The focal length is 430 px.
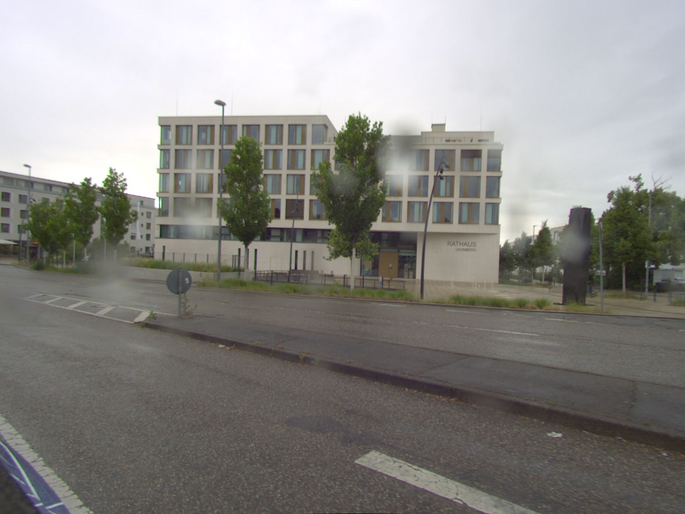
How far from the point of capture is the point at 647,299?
2900 centimetres

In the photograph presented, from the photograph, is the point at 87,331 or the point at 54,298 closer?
the point at 87,331

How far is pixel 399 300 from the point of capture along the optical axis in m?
16.7

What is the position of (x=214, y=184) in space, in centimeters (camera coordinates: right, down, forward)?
(-1759, -971, 5937)

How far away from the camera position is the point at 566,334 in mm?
8683

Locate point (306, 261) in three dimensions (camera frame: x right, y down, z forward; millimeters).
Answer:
(-4811, 609, 58061)

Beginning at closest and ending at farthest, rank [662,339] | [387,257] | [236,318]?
[662,339]
[236,318]
[387,257]

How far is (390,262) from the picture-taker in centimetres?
5838

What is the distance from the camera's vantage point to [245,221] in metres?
22.6

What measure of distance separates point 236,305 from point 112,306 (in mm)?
3925

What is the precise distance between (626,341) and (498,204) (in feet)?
159

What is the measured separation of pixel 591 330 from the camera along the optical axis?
9.31m

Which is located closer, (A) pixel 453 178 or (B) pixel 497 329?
(B) pixel 497 329

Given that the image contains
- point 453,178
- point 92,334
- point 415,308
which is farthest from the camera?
point 453,178

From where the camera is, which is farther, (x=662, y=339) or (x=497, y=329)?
(x=497, y=329)

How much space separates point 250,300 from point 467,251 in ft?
139

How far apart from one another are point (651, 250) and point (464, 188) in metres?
26.5

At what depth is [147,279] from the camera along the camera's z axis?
27.1 meters

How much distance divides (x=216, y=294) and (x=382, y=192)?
887 cm

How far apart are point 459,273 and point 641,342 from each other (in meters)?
47.7

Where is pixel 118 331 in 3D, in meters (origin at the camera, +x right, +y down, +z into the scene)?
(-4.66, 1.51, 9.08)

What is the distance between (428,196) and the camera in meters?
54.1

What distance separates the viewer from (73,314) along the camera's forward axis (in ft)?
39.1
